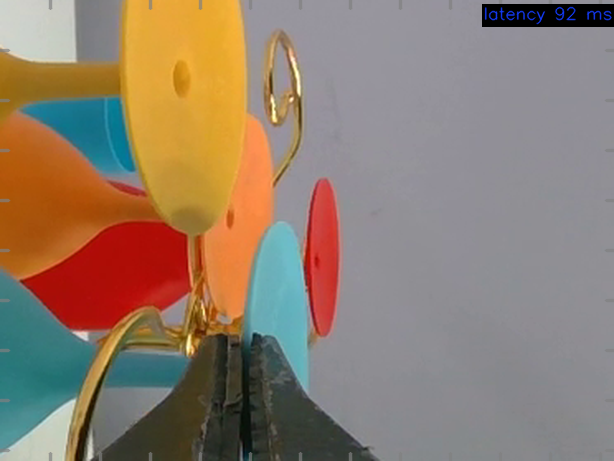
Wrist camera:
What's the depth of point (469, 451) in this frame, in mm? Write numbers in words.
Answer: Eight hundred thirty-five millimetres.
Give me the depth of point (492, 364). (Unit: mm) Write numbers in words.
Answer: Eight hundred twenty-two millimetres.
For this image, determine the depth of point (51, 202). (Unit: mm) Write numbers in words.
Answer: Two hundred sixty-six millimetres.
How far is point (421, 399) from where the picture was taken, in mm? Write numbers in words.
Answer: Eight hundred thirty-nine millimetres.
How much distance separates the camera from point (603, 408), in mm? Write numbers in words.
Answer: Eight hundred five millimetres.
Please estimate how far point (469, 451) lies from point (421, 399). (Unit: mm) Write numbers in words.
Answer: Eighty-two millimetres.
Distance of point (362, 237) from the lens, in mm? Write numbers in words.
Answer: Eight hundred thirty-six millimetres.
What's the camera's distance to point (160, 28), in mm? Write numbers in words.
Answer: One hundred fifty-six millimetres.
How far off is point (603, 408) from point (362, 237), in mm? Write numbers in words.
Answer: Three hundred twenty-six millimetres.
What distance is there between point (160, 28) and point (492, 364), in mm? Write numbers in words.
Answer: Seven hundred thirty-four millimetres.
